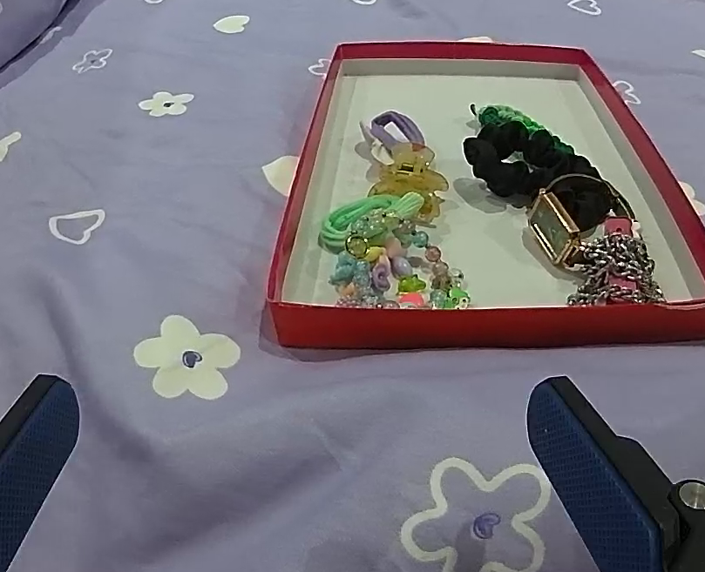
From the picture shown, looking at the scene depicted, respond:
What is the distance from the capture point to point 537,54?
0.400 metres

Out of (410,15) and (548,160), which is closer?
(548,160)

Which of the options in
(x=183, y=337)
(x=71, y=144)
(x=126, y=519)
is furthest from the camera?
(x=71, y=144)

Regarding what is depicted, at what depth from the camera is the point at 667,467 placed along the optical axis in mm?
149

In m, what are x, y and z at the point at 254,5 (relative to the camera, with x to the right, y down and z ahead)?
(-0.099, -0.294, 0.504)

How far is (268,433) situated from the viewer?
6.92 inches

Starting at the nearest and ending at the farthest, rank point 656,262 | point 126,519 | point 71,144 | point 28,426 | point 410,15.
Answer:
point 28,426 → point 126,519 → point 656,262 → point 71,144 → point 410,15

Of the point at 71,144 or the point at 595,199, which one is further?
the point at 71,144

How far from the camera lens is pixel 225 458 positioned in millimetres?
177

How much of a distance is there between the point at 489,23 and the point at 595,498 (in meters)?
0.500

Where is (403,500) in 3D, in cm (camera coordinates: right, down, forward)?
(1.5, 6.2, 14.7)

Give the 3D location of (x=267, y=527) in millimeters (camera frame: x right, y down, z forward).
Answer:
(-26, 79, 162)

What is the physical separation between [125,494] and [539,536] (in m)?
0.140

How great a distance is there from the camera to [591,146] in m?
0.334

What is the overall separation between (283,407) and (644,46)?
0.478m

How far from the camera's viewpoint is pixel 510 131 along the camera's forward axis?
29.5cm

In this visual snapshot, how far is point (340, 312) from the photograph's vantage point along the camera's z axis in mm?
215

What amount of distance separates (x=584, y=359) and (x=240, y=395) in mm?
137

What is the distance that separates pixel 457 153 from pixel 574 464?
27.2cm

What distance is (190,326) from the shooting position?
224 mm

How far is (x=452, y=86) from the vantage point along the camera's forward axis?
0.402 metres

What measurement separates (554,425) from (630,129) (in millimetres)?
287

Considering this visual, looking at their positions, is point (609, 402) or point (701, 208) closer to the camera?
point (609, 402)
